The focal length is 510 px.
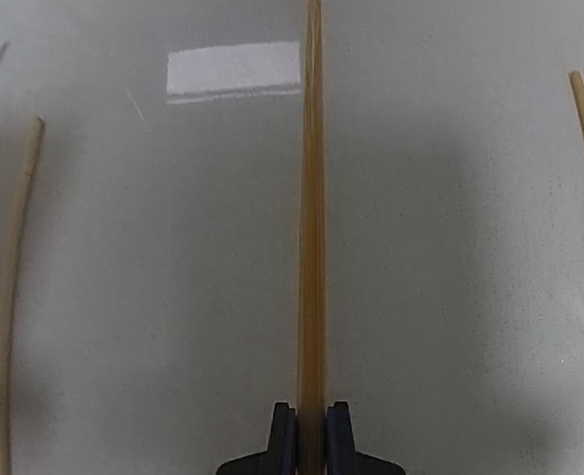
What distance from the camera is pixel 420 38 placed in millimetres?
192

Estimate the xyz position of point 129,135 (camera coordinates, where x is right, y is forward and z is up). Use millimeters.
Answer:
(-61, 181, 39)

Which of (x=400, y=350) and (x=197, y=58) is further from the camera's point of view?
(x=197, y=58)

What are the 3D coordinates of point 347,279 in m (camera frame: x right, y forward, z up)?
(0.017, 0.157, -0.013)

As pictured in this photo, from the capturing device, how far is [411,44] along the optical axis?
19.1cm

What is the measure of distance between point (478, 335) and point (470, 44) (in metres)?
0.119

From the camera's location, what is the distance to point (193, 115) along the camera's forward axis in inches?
7.18

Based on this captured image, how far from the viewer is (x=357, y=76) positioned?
18.5cm

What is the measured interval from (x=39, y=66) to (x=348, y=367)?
183 mm

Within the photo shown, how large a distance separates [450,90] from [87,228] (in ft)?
0.465

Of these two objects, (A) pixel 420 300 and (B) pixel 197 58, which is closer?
(A) pixel 420 300

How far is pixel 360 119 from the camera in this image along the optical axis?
0.583 ft

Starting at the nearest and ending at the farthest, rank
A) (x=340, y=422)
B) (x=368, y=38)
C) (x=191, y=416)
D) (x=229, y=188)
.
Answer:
(x=340, y=422), (x=191, y=416), (x=229, y=188), (x=368, y=38)

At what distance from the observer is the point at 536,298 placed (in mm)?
151

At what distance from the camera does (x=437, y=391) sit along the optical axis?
0.467ft

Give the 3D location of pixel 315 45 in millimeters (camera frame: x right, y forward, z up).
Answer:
(9, 192, 76)

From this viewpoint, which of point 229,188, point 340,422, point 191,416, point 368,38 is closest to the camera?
point 340,422

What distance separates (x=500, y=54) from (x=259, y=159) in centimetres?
10.9

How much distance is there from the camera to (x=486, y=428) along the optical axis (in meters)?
0.137

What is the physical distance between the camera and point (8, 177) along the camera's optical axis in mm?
179

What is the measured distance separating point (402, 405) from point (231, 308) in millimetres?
60

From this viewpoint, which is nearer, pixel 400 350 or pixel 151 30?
pixel 400 350

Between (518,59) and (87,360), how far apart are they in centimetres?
19.9
